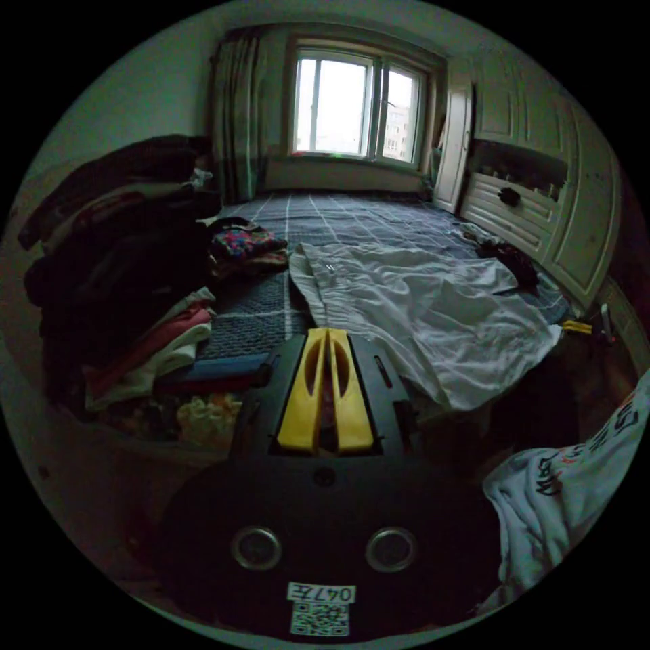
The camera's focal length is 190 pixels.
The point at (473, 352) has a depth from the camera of 13 in.
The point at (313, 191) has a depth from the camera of 68 in.
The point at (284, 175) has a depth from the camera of 62 in.
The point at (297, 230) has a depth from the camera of 31 in.
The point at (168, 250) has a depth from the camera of 9 in.
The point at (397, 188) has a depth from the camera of 73 in.
